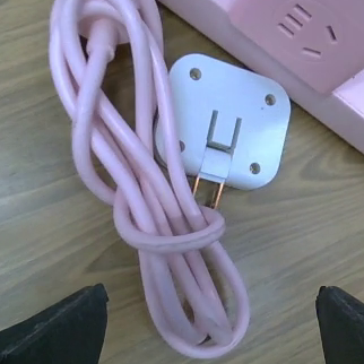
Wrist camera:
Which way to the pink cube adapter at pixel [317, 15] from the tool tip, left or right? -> Right
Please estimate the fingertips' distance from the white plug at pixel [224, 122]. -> Approximately 4.0 inches
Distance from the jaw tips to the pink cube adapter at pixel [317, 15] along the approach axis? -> Approximately 3.6 inches
